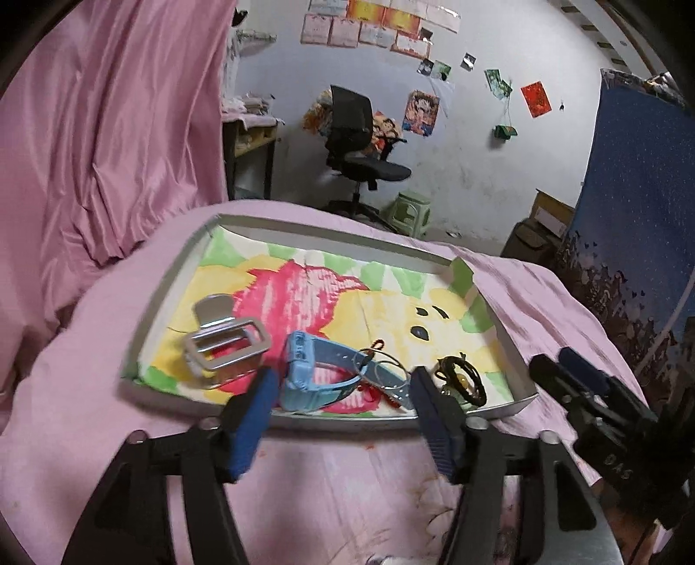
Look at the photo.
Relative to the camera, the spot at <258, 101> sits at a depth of 1155 mm.
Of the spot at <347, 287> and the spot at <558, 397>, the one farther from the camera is the spot at <347, 287>.
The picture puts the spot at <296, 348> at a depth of 162 mm.
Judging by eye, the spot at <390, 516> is 124 mm from the camera.
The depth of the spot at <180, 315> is 202 mm.
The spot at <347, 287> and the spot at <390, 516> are 231 mm apart.
